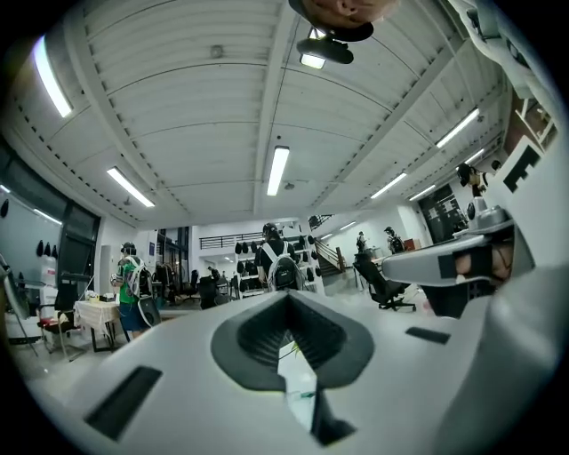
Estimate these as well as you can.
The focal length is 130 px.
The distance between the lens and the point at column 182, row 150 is 146 cm.
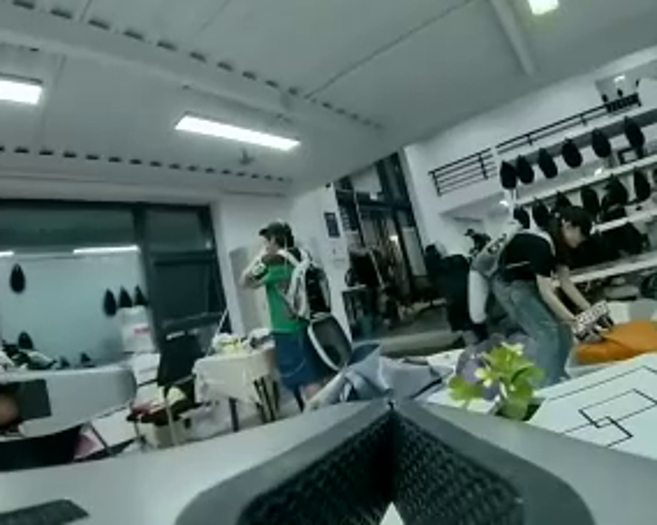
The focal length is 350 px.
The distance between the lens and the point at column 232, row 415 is 266 cm.
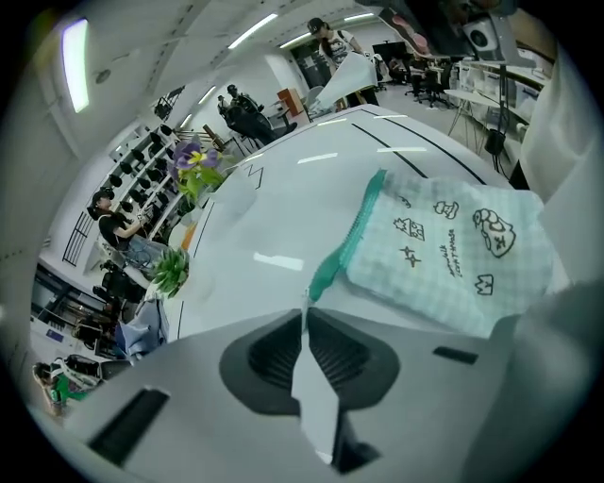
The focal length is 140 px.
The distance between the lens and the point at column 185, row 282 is 15 cm.
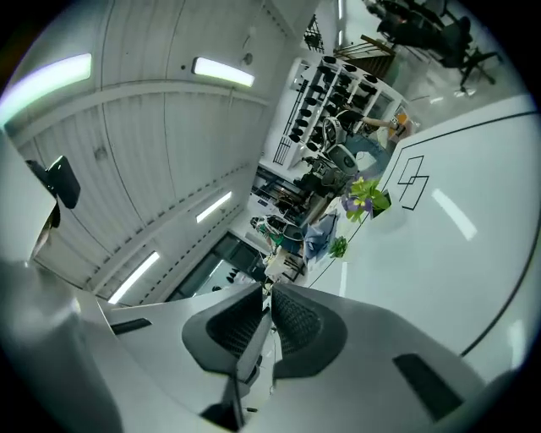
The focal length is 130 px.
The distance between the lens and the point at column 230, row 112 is 186 cm.
